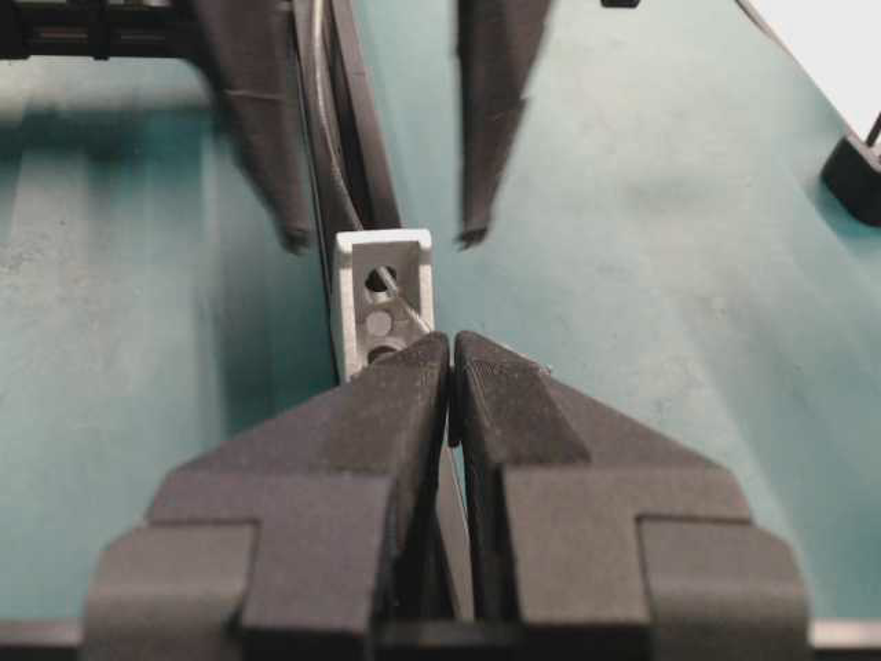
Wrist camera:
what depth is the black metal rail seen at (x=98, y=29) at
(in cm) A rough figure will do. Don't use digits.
Twenty-eight centimetres
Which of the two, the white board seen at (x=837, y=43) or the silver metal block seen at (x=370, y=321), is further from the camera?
The white board
